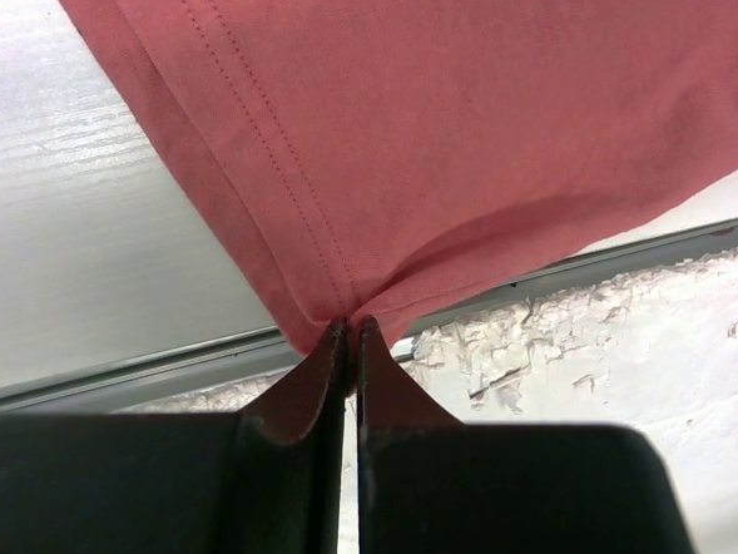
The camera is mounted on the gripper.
Input: Of the two, the rose t-shirt at (470, 130) and pixel (576, 242), which is closest to the camera?
Output: The rose t-shirt at (470, 130) is closer.
Input: How far is the rose t-shirt at (470, 130) located from pixel (474, 360)? Report lengths in cm.
Output: They're about 8.7cm apart.
Input: the depth at pixel (607, 64)? Report lengths in cm.
Output: 14.1cm.
Input: In this image, which is closer: pixel (498, 329) or pixel (158, 53)?
Output: Closer: pixel (158, 53)
Input: Quick one: depth of pixel (68, 93)? Report lengths in cm.
Output: 12.2cm from the camera.
Input: From where this photo was taken, how far away is pixel (202, 152)? Report lengths in cm.
Output: It's about 13.4cm away.
Input: How far does pixel (474, 360) lie from the point of view of this shot? Report lengths in cm.
Output: 18.6cm.
Input: Distance, pixel (202, 152) to pixel (607, 64)? Report lengths in cm.
Output: 12.0cm or so.
